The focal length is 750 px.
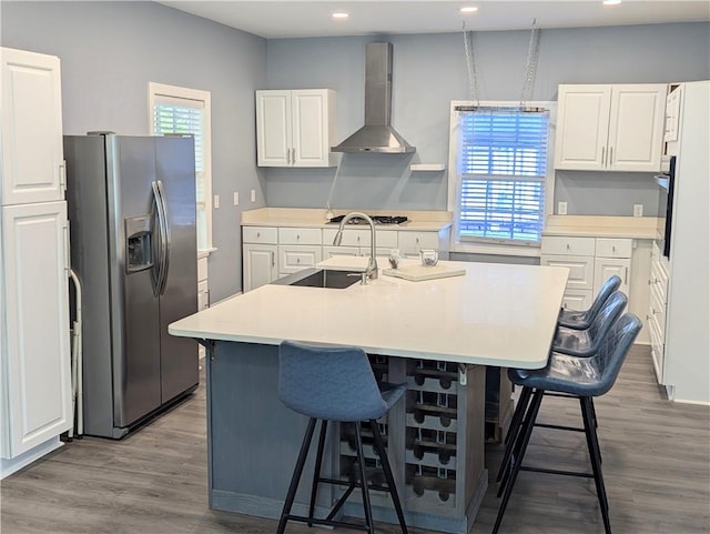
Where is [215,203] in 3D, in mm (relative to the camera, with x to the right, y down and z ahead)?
(-1165, -529, 6316)

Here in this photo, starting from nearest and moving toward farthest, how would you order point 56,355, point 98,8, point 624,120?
point 56,355
point 98,8
point 624,120

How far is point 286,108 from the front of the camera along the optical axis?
270 inches

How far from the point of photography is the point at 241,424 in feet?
10.5

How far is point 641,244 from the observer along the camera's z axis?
5.98 metres

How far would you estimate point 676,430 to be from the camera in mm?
4332

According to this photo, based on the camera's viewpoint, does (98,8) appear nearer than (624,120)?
Yes

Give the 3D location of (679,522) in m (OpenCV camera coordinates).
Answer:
(1.40, 1.10, 3.26)

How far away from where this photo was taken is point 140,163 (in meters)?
4.11

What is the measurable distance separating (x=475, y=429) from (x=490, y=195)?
12.6 feet

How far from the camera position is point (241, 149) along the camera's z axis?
6.75 metres

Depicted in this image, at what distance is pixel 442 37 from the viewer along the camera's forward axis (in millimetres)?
6660

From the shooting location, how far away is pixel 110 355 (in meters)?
4.07

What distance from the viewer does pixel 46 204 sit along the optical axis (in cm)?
368

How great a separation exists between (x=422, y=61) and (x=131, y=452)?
4338 millimetres

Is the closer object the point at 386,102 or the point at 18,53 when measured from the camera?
the point at 18,53

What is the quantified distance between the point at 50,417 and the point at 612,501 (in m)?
2.76

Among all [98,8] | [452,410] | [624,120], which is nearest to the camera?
[452,410]

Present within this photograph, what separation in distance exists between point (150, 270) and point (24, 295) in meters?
0.80

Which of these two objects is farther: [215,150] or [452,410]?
[215,150]

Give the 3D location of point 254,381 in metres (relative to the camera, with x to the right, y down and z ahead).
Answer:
(-0.42, 0.48, 3.16)

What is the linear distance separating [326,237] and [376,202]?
0.73m

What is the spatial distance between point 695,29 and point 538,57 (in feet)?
4.03
